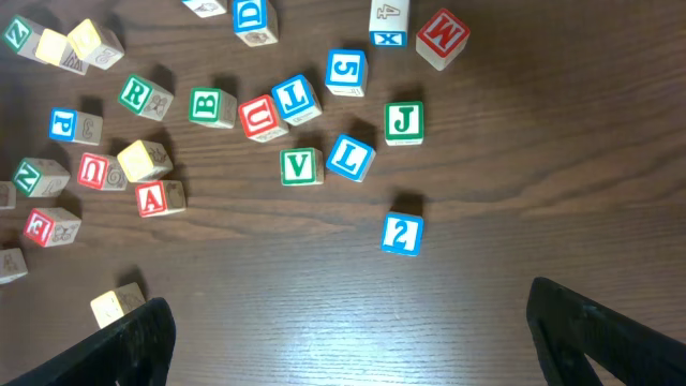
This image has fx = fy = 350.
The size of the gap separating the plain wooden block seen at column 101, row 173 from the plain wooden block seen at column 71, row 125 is 0.7 inches.
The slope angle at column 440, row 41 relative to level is 2 degrees.
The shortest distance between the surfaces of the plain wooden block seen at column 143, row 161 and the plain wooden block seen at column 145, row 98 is 0.9 inches.
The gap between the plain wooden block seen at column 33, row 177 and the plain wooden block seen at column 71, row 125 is 1.2 inches.
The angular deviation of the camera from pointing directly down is 10 degrees.
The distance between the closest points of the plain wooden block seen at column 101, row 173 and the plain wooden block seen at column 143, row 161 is 0.4 inches.
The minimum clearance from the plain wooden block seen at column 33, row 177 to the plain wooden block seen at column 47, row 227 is 0.5 inches.
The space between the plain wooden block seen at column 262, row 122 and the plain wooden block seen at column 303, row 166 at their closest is 0.8 inches.
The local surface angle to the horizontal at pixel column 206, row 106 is 0 degrees.
